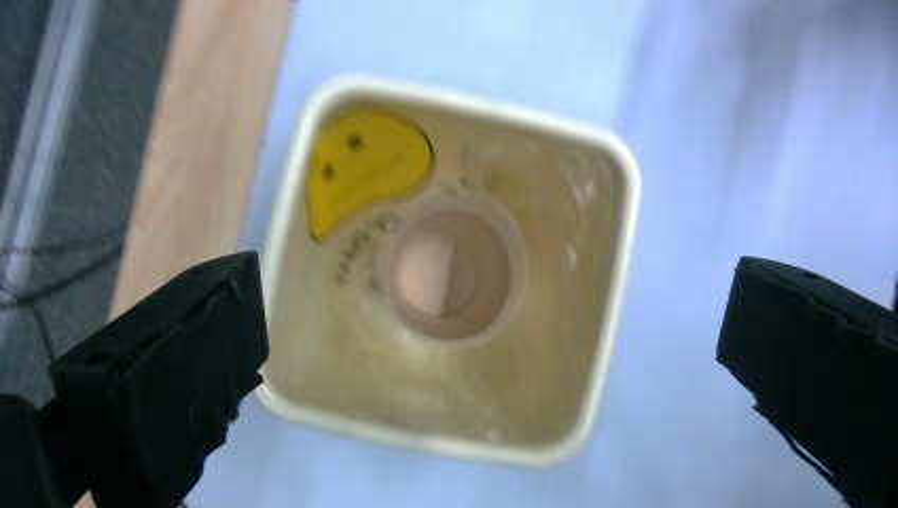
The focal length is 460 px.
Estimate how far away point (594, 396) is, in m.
0.204
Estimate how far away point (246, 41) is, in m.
0.370
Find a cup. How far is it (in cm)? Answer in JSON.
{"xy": [450, 278], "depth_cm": 34.1}
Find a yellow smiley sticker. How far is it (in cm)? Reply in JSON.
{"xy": [365, 168], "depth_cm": 24.7}
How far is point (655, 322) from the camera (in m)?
0.352
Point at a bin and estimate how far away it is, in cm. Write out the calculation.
Pixel: (594, 350)
Endpoints: (268, 237), (619, 307)
Span in pixels = √((619 - 268)² + (307 - 237)²) = 358 px
Physical span ≈ 15.7 cm
Distance from the camera = focal length × physical span / span in pixels = 460 × 15.7 / 358 = 20.2 cm
